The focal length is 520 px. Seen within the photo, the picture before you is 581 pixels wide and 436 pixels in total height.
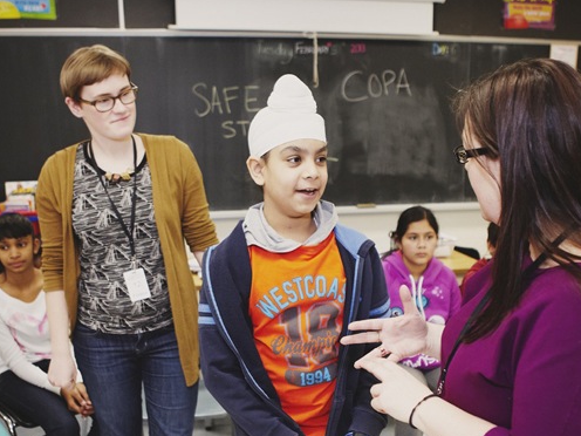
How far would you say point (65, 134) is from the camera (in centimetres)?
351

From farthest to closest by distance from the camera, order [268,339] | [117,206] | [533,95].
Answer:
[117,206] → [268,339] → [533,95]

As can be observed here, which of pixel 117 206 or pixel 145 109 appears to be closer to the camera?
pixel 117 206

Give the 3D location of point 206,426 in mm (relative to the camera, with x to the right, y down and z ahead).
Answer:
(-450, 1121, 2831)

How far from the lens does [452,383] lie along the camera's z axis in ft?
3.06

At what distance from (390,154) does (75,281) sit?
2747mm

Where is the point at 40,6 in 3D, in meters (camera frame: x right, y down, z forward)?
(-1.57, -1.33, 3.33)

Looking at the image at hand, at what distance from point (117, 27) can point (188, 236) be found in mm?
2248

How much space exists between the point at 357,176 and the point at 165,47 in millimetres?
1606

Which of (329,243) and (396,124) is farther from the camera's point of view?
(396,124)

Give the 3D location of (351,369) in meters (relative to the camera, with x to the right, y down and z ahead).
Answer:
(0.16, 0.40, 1.36)

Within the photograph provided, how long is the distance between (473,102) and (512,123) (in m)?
0.11

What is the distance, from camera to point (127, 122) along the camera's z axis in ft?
5.29

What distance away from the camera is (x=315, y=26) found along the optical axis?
3539 millimetres

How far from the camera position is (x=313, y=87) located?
3683mm

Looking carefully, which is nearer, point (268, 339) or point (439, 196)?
point (268, 339)

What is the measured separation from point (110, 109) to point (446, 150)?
296 centimetres

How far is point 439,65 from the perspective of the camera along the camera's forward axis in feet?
12.5

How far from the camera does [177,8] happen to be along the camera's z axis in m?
3.37

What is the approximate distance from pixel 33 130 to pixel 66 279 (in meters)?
2.24

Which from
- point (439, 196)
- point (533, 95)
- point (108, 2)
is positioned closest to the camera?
point (533, 95)

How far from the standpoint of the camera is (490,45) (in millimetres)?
3847

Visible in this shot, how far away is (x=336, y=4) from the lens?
11.5 ft
